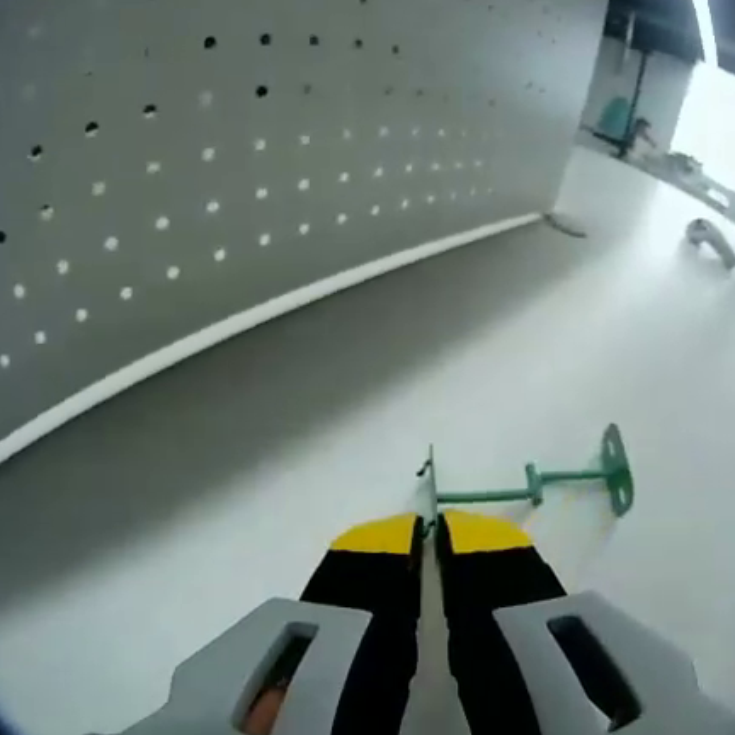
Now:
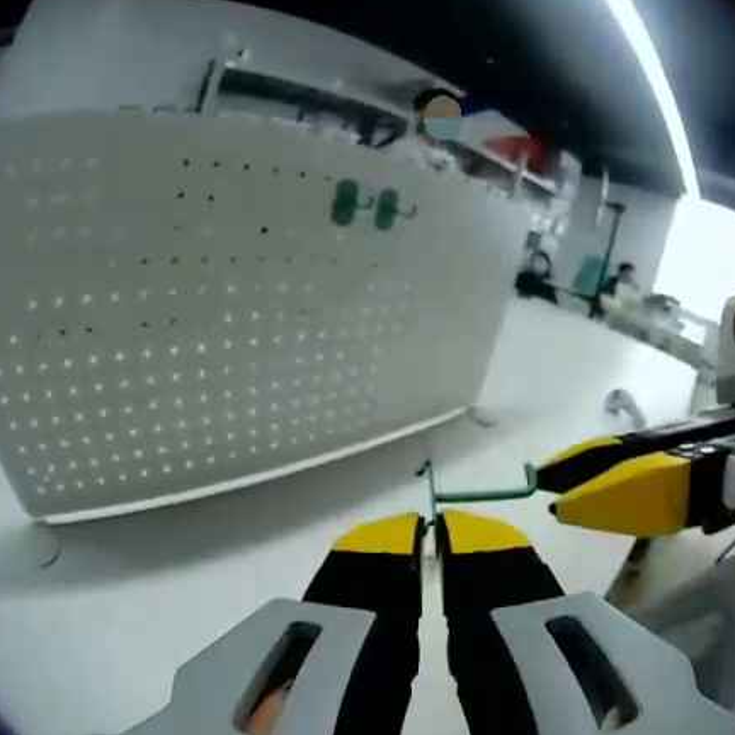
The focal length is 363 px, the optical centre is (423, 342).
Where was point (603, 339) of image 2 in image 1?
[646, 178]
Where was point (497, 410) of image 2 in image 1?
[582, 220]
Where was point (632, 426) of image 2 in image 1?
[721, 266]
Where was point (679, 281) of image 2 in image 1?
[698, 146]
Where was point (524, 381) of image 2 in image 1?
[593, 197]
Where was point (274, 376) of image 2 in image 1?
[208, 71]
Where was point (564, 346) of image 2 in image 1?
[612, 175]
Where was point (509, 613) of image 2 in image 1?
on the gripper
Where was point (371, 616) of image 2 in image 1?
on the gripper
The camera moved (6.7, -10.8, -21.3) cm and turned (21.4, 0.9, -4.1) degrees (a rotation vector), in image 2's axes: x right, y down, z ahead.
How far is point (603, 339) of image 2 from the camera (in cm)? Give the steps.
Match in image 1: (646, 178)
Lens distortion: too large to triangulate
Depth: about 149.7 cm
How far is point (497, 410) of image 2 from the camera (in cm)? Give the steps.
Match in image 1: (582, 220)
Lens distortion: too large to triangulate
Depth: about 67.7 cm
